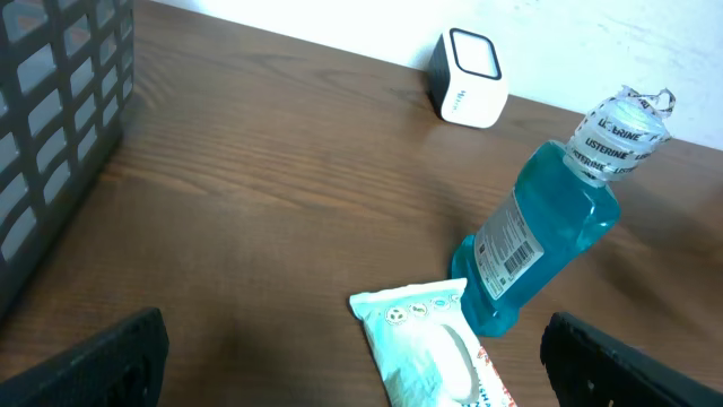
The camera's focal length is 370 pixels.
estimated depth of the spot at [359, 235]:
30.4 centimetres
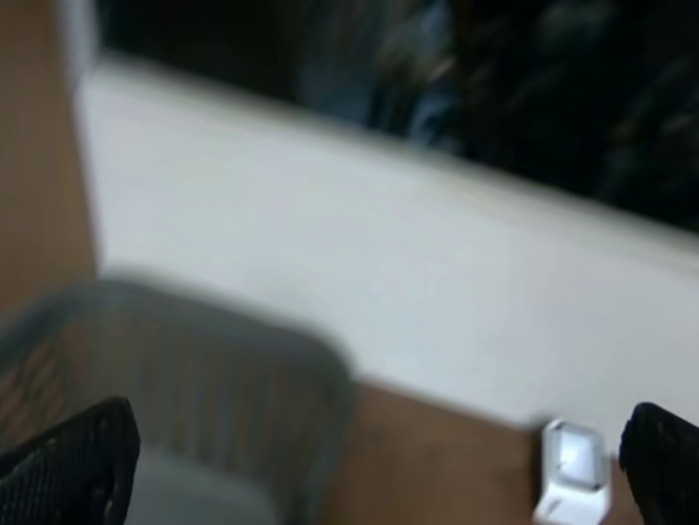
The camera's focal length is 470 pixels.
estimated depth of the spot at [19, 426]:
46.0 centimetres
